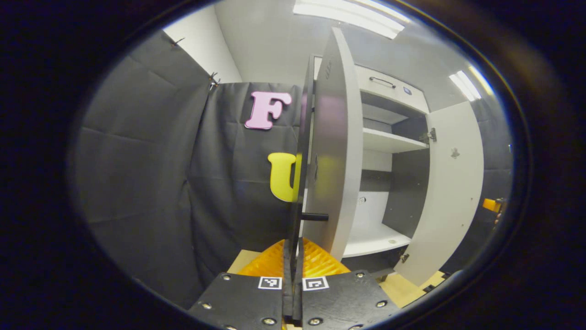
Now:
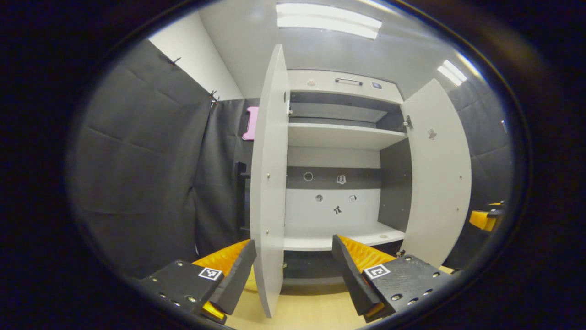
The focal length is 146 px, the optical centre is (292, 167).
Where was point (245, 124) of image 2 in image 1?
[249, 111]
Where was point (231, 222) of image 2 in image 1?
[230, 220]
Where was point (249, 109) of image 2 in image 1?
[254, 94]
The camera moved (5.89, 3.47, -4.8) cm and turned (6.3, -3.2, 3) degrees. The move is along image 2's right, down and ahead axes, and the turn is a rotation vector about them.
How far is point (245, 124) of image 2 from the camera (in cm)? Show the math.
In image 1: (249, 111)
Lens distortion: too large to triangulate
Depth by eye ≈ 68.0 cm
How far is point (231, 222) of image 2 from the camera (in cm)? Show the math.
In image 1: (230, 220)
Lens distortion: too large to triangulate
Depth by eye ≈ 62.7 cm
